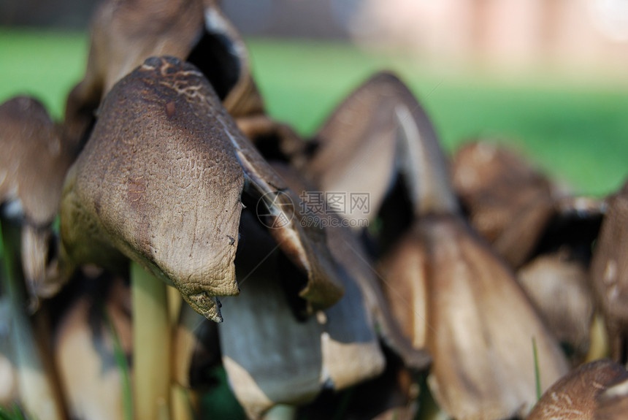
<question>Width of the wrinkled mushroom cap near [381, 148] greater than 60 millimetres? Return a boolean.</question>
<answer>False</answer>
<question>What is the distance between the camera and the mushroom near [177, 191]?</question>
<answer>Along the camera's viewing axis, the mushroom near [177, 191] is 143 millimetres out.</answer>
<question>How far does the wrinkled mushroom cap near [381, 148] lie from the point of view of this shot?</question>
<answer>From the viewpoint of this photo, the wrinkled mushroom cap near [381, 148] is 202 millimetres away.</answer>
